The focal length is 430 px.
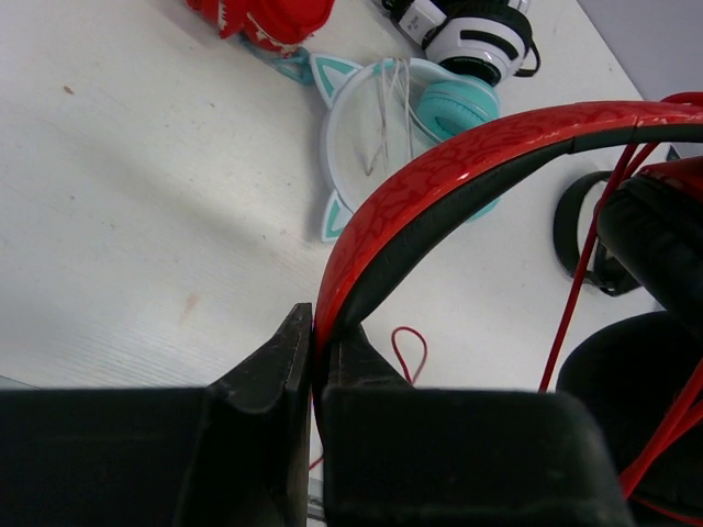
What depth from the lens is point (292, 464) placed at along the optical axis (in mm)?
78

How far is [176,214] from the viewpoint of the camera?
14.29 inches

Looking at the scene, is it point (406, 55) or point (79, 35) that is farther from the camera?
point (406, 55)

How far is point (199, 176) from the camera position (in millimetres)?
370

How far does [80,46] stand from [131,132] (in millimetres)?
68

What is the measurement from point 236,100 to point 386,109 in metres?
0.160

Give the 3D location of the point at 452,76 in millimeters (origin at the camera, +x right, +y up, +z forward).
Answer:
(108, 190, 424)

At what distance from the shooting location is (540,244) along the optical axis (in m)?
0.594

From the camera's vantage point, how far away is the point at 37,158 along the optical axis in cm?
31.4

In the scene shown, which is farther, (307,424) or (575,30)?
(575,30)

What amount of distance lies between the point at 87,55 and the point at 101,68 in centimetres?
1.2

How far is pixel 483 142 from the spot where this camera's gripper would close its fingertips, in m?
0.076

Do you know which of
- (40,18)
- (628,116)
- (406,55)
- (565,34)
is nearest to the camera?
(628,116)

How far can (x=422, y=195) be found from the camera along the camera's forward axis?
0.333 ft

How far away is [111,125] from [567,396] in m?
0.381

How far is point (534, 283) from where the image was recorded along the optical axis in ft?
1.940

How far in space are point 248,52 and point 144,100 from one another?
10.2 cm

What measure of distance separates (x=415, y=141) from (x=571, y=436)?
1.558ft

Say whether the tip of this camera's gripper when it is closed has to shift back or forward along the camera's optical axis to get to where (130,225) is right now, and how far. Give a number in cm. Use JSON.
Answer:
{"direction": "forward", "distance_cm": 19.7}

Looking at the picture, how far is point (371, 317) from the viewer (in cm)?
46.5

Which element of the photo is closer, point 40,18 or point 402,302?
point 40,18

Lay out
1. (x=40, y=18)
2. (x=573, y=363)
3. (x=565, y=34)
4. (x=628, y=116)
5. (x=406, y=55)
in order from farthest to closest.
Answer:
(x=565, y=34)
(x=406, y=55)
(x=40, y=18)
(x=573, y=363)
(x=628, y=116)

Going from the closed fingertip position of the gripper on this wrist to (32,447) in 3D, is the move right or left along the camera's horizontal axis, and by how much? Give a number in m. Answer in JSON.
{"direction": "left", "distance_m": 0.018}

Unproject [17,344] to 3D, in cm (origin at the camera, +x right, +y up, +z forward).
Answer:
(-24.1, -5.7, 31.5)

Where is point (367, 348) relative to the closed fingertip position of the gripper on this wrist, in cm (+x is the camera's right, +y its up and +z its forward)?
(1.1, -0.2, -4.7)

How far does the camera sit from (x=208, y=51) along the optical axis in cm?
36.7

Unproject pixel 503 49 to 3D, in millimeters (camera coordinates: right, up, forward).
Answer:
(154, 209, 410)
